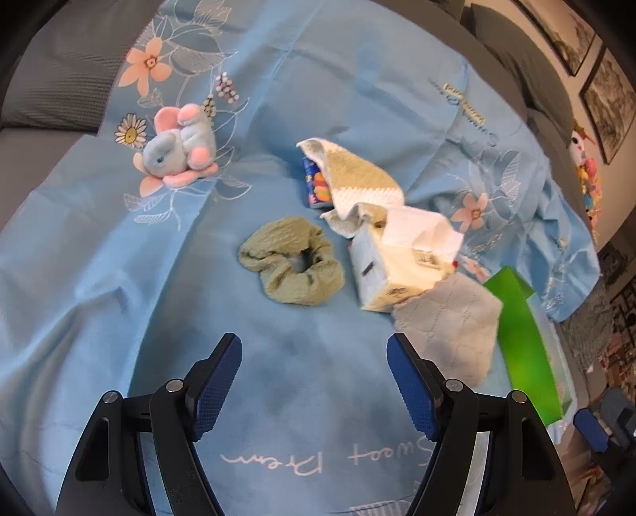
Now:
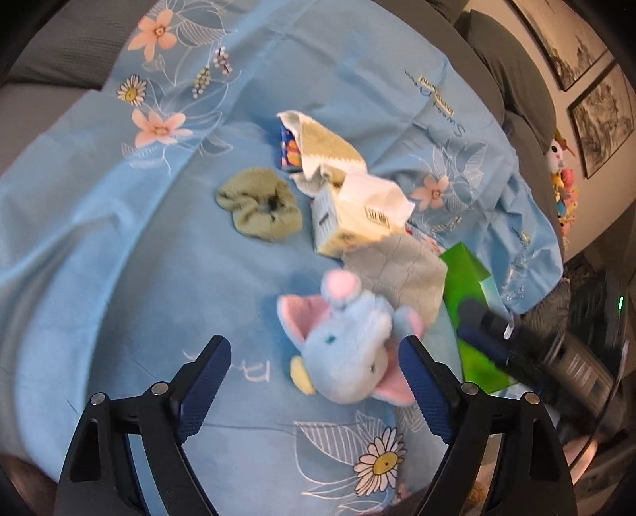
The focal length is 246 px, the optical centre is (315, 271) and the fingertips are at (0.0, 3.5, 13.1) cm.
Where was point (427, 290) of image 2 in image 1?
[482, 332]
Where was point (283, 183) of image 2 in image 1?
[316, 231]
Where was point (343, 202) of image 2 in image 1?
[388, 247]
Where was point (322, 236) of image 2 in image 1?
[367, 290]
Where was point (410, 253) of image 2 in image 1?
[464, 297]
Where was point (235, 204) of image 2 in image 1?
[262, 264]
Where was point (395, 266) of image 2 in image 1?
[449, 315]
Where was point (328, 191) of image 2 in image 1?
[370, 234]
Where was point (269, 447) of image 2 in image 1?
out of view
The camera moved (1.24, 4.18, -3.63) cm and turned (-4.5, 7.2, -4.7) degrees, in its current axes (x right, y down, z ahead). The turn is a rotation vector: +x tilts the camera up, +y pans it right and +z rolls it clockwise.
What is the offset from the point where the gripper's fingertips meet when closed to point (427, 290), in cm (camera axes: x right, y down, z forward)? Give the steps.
Same point in image 1: (482, 332)
Lens distortion: too large to triangulate
Depth: about 29.7 cm
Right of the camera: about 14.7 cm
Down from the camera: about 2.4 cm
Offset = (right, down, depth) - fingertips = (14.7, 2.4, 29.7) - (0.0, 3.5, 13.1) = (14.7, -1.1, 16.6) cm
Would the fingertips close on that exact spot? no
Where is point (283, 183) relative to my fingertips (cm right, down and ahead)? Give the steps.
Same point in image 1: (316, 231)
Lens distortion: too large to triangulate
Depth: about 26.6 cm
Right of the camera: about -3.6 cm
Down from the camera: about -10.0 cm
Offset = (right, down, depth) - fingertips = (-3.6, -10.0, 26.6) - (0.0, 3.5, 13.1) = (-3.6, -13.5, 13.5) cm
Would the fingertips close on that exact spot? no
